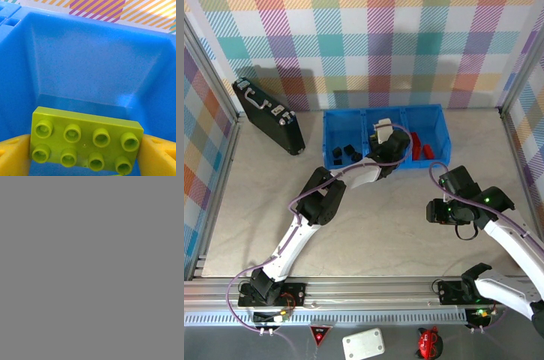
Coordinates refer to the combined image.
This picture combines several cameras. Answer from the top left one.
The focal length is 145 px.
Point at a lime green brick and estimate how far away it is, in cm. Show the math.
Pixel: (84, 141)
Opposite edges: (31, 133), (138, 150)
Span in pixels = √((138 − 31)² + (150 − 133)²) = 108 px
Real span ≈ 6.3 cm
Distance = focal length × real span ÷ span in pixels = 145 × 6.3 ÷ 108 = 8.5 cm
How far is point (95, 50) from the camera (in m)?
0.15
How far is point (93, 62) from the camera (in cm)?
16.0
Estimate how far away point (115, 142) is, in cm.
8.3
